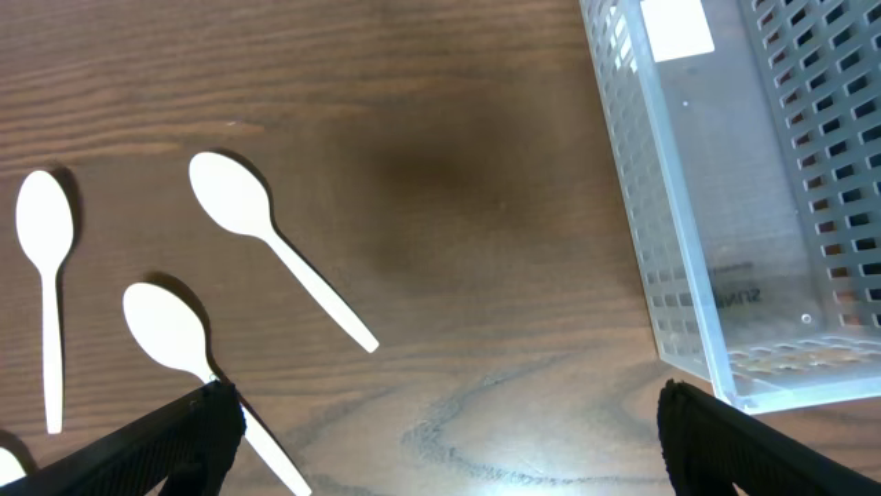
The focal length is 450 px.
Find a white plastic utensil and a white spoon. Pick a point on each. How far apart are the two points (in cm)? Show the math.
White plastic utensil: pixel (44, 219), depth ~ 29.8 cm
White spoon: pixel (227, 188), depth ~ 29.5 cm
Gap across the image ~ 12.8 cm
Depth gap = 29.8 - 29.5 = 0.3 cm
Distance = sqrt(gap across the image**2 + depth gap**2) = sqrt(12.8**2 + 0.3**2) = 12.8 cm
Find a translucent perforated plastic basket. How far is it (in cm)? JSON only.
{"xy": [745, 115], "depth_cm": 28.5}
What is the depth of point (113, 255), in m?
0.30
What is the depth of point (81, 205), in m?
0.30
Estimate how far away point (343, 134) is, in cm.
30.2
